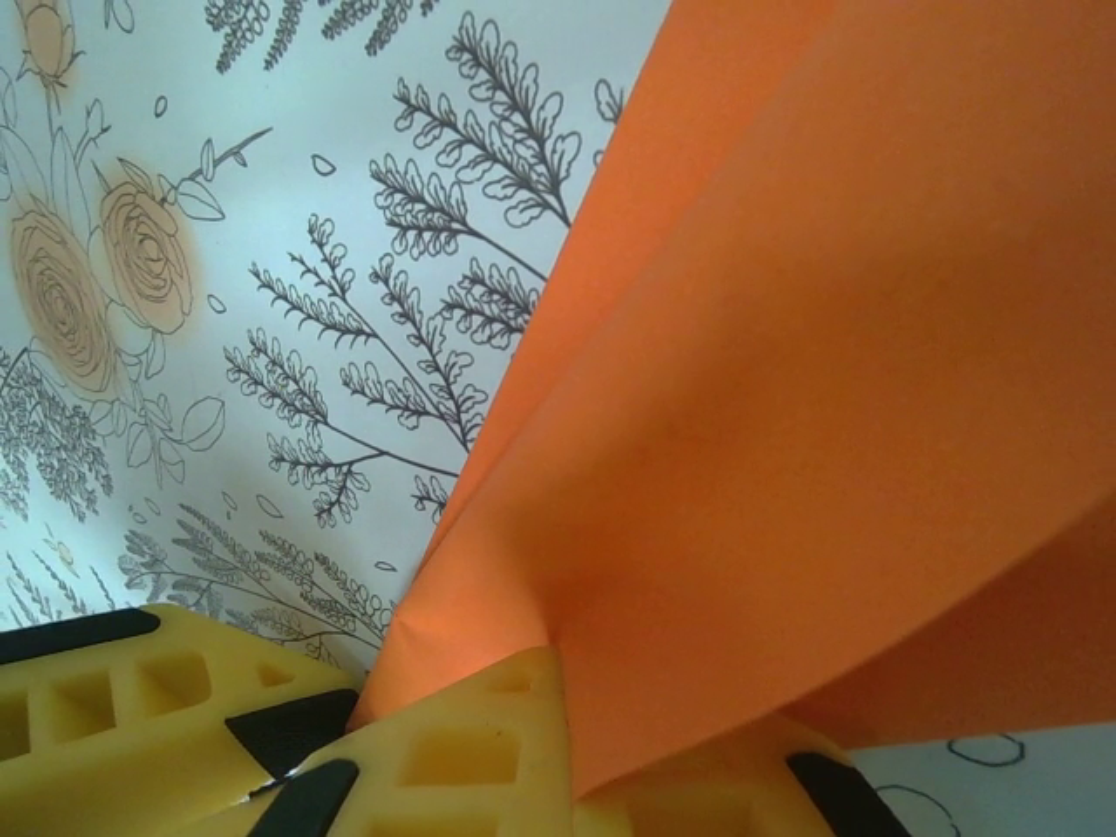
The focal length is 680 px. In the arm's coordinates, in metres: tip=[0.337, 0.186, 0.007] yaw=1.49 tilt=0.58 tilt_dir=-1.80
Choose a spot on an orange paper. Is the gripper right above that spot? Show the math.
Orange paper: at (802, 367)
Where the gripper would land: (572, 676)
Offset right in the image: about 0.028 m
Offset up in the image: about 0.050 m
Image right, in the arm's axes = (cos(yaw), sin(yaw)) = (cos(1.49), sin(1.49)) = (0.081, 0.997)
Image up, in the arm's axes = (-sin(yaw), cos(yaw)) = (-0.997, 0.081)
Move = offset right * image right + offset up * image up = 0.028 * (0.081, 0.997) + 0.050 * (-0.997, 0.081) = (-0.048, 0.032) m
Goal = tip + move = (0.337, 0.186) + (-0.048, 0.032) = (0.289, 0.218) m
Distance to move = sqrt((-0.048)^2 + 0.032^2) = 0.058 m
Lined up (within 0.02 m)? 0.058 >= 0.02, so no
